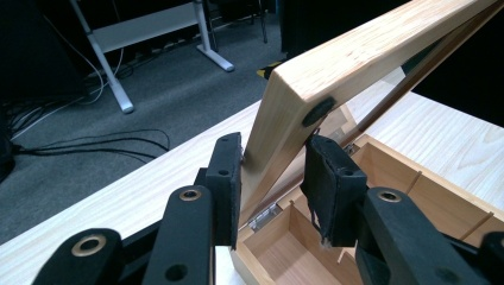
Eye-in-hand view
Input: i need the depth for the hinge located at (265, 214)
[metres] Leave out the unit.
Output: 0.27
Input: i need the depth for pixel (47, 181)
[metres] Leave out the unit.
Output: 1.30
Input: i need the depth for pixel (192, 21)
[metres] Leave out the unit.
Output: 2.02
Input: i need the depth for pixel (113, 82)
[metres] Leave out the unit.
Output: 1.78
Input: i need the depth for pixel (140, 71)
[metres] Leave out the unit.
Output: 2.07
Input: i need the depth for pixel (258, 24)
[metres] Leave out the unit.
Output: 2.64
